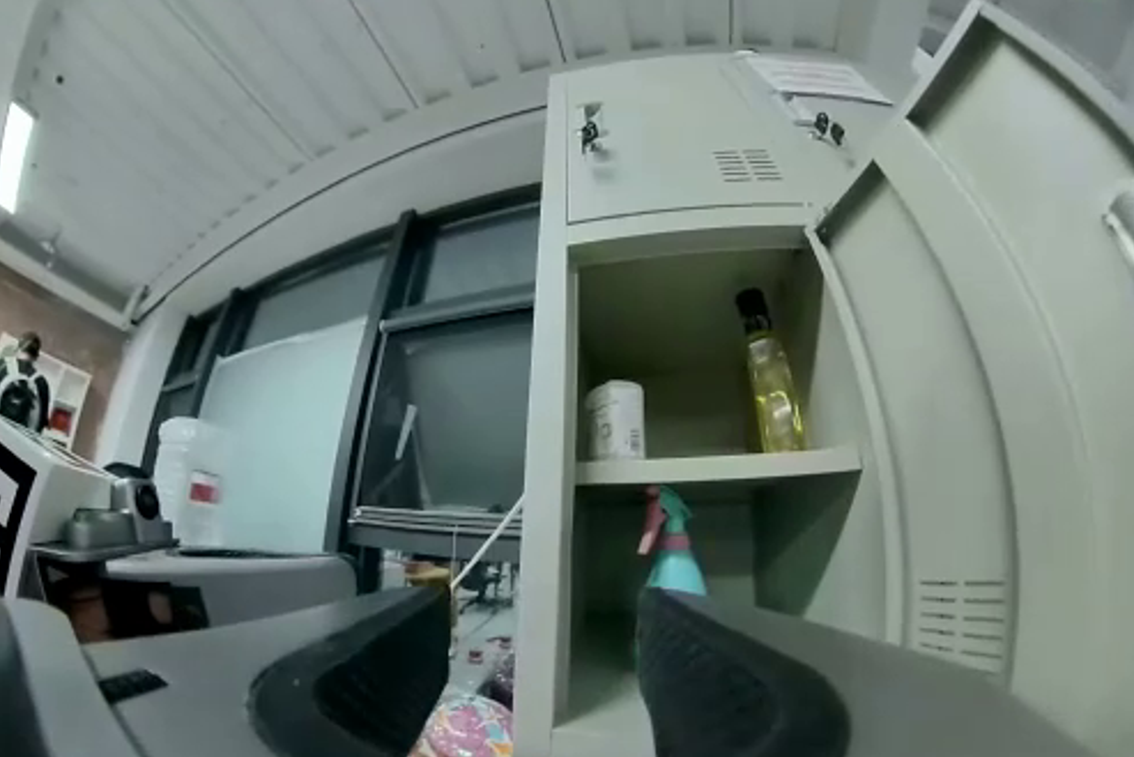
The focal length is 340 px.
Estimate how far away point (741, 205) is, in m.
0.290
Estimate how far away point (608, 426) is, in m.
0.330
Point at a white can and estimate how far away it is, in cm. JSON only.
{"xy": [613, 424], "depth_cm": 32.8}
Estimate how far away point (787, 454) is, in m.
0.264
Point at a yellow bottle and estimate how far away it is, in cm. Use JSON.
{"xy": [769, 373], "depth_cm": 32.2}
